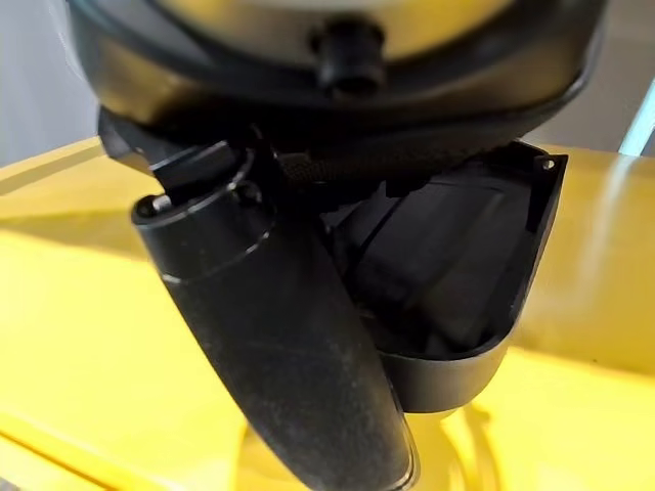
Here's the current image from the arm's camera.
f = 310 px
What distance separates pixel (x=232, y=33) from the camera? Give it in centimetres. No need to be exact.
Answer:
About 4 centimetres.
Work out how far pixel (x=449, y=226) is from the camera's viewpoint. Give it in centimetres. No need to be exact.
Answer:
Pixel (x=449, y=226) sits about 15 centimetres away.
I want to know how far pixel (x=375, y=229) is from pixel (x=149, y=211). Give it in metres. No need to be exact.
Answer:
Roughly 0.11 metres.
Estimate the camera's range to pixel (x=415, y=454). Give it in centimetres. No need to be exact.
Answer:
The camera is 9 centimetres from pixel (x=415, y=454).
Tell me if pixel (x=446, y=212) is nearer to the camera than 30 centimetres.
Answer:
Yes
